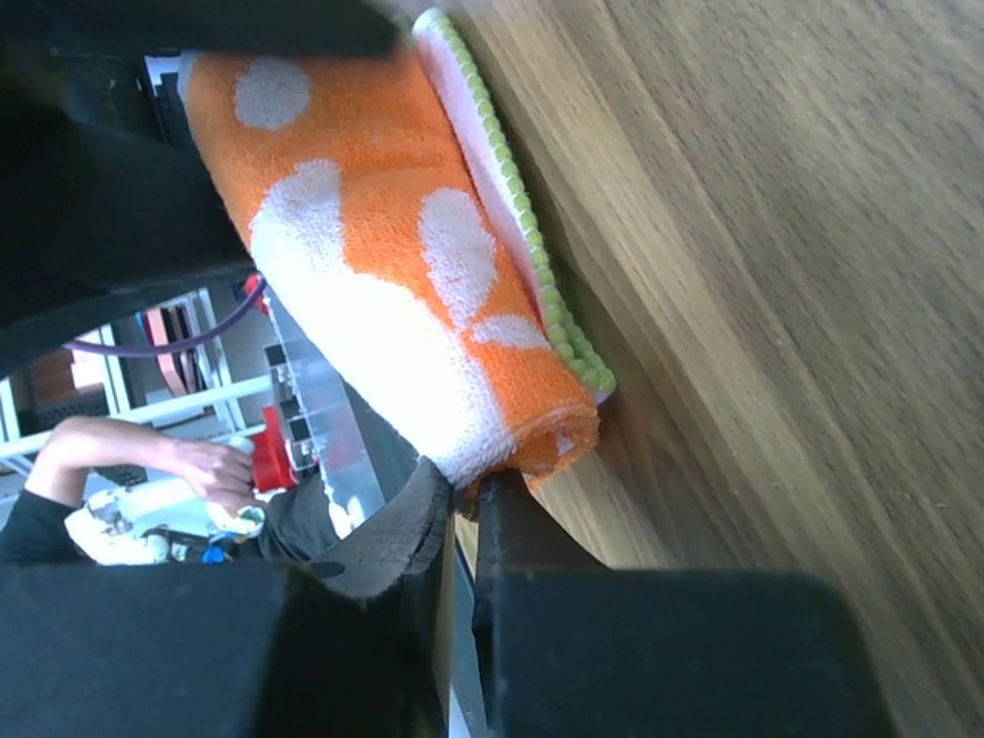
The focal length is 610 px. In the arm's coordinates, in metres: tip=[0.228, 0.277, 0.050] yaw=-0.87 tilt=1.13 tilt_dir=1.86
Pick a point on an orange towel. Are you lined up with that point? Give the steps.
Orange towel: at (332, 157)
Where the gripper would land if lowered straight down: (561, 424)
Offset right in the image ≈ -0.030 m
Offset up in the image ≈ 0.066 m
Image right, in the arm's axes = (cos(yaw), sin(yaw)) = (cos(-0.87), sin(-0.87)) = (0.645, -0.764)
Image up, in the arm's axes = (-sin(yaw), cos(yaw)) = (0.764, 0.645)
Move = offset right × image right + offset up × image up = -0.030 × (0.645, -0.764) + 0.066 × (0.764, 0.645) = (0.031, 0.065) m
New position = tip + move = (0.228, 0.277) + (0.031, 0.065) = (0.259, 0.342) m
Distance to move = √(0.031² + 0.065²) = 0.072 m
Lined up (within 0.02 m)? 0.072 ≥ 0.02, so no
